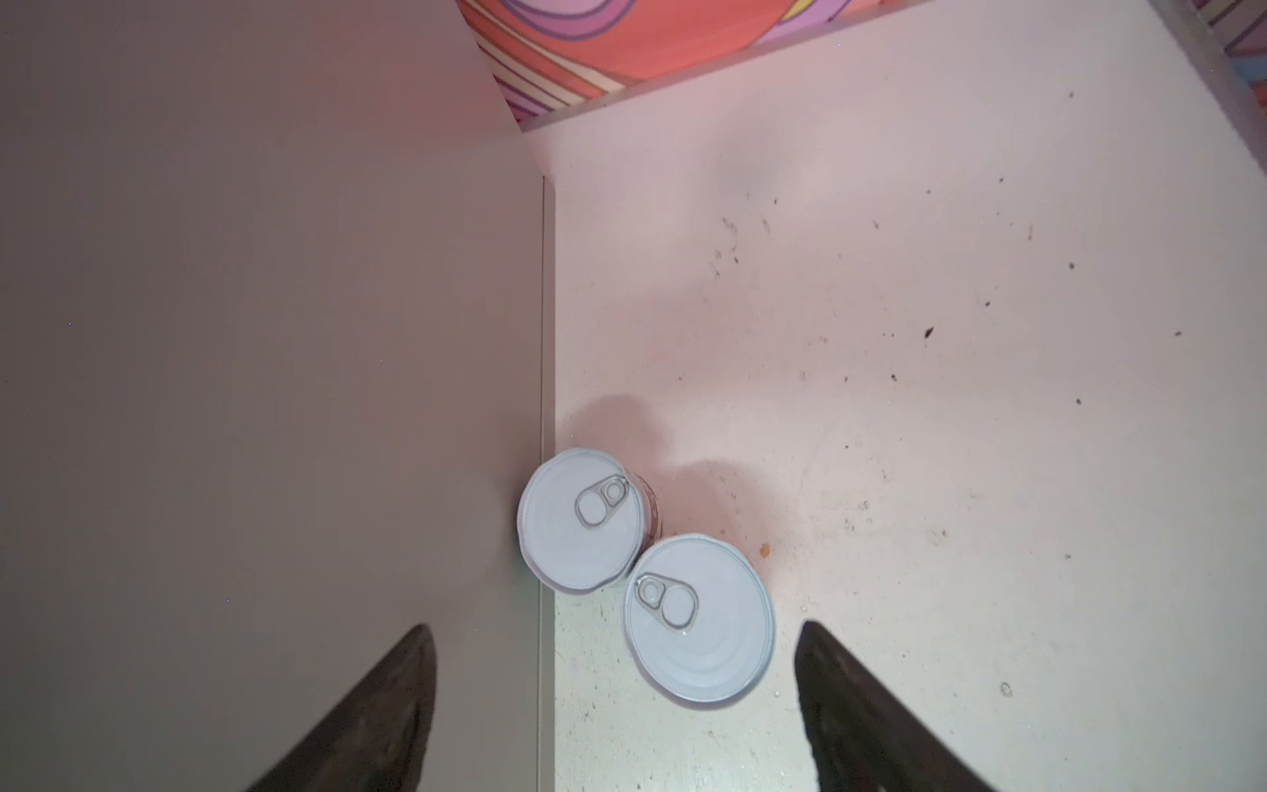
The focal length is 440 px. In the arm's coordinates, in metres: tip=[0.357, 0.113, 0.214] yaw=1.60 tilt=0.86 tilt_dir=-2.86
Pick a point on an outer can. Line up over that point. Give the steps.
Outer can: at (700, 621)
Spot straight below the gripper: (683, 602)
Offset right in the picture ≈ 0.008 m
Offset up in the picture ≈ -0.007 m
Picture right, in the arm's axes = (cos(yaw), sin(yaw)) = (cos(1.60), sin(1.60)) = (-0.029, 1.000)
Picture up, in the arm's axes = (-sin(yaw), cos(yaw)) = (-1.000, -0.029)
Move = offset right × picture right + offset up × picture up = 0.008 × (-0.029, 1.000) + (-0.007) × (-1.000, -0.029) = (0.007, 0.008) m
Target = tip + move = (0.357, 0.113) + (0.007, 0.008) = (0.364, 0.121) m
Length of the move = √(0.007² + 0.008²) = 0.011 m
Already lined up (within 0.02 m)? 0.011 < 0.02, so yes
